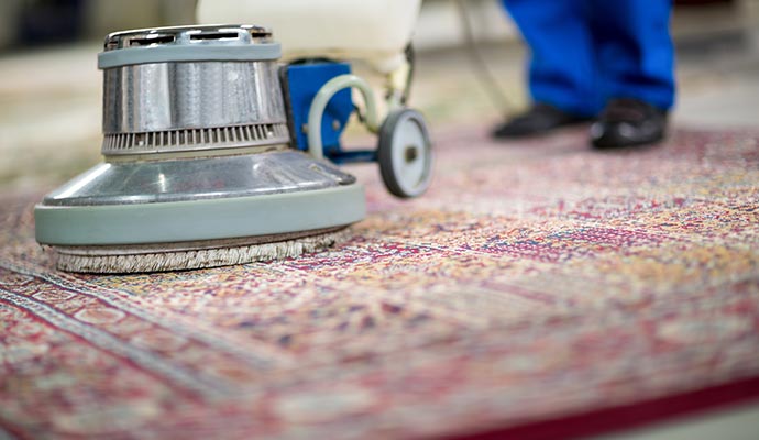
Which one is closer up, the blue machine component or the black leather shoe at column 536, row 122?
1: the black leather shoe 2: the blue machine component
2
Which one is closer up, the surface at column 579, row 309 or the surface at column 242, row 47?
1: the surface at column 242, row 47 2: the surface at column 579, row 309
2
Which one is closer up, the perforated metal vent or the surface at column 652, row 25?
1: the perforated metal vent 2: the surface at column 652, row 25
1
